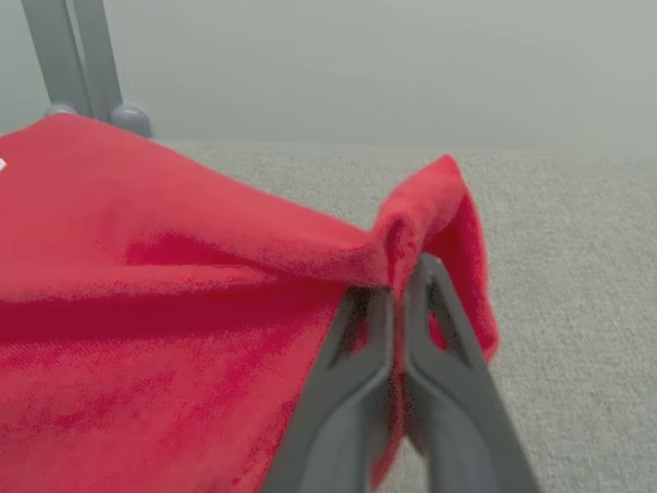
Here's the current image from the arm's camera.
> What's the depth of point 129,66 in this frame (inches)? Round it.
The depth is 26 in.
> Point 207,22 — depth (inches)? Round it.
25 in.
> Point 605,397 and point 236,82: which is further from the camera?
It's point 236,82.
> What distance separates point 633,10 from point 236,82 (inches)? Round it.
roughly 16 in
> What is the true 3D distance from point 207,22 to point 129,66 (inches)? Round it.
I get 4 in.
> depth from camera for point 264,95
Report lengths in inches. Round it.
26 in or so.
